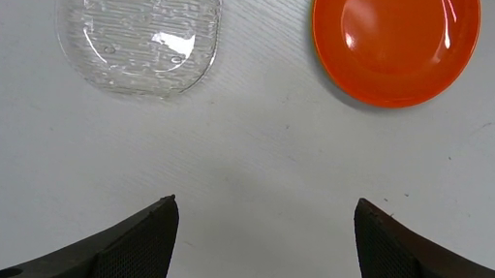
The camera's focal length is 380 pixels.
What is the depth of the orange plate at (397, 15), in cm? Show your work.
Real size ≈ 15.4 cm
Edge pixels: (312, 17), (479, 17)
Apparent size = 479 − 312 = 167 px
Depth = focal length × real size ÷ apparent size = 380 × 15.4 ÷ 167 = 35.0 cm
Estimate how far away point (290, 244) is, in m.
0.402
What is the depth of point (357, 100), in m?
0.373
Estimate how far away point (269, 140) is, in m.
0.378
